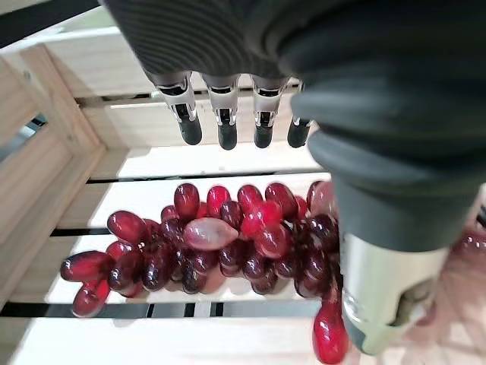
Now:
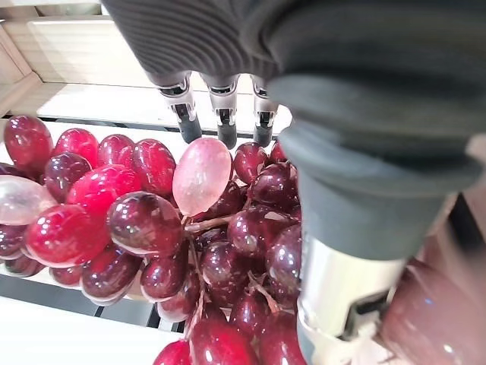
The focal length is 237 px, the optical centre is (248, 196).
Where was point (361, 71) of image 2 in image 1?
on the gripper
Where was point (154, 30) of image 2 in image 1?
on the gripper
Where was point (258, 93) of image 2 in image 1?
on the gripper
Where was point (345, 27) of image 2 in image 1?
on the gripper
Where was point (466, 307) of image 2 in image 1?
out of view
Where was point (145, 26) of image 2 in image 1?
on the gripper
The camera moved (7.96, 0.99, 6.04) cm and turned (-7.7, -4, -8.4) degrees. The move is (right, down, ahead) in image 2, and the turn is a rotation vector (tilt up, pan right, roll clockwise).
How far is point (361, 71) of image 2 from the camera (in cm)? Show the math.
In image 1: it moves with the camera, so can't triangulate
Depth ≈ 4.6 cm
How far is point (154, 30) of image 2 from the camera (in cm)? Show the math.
In image 1: it moves with the camera, so can't triangulate
Depth ≈ 6.5 cm
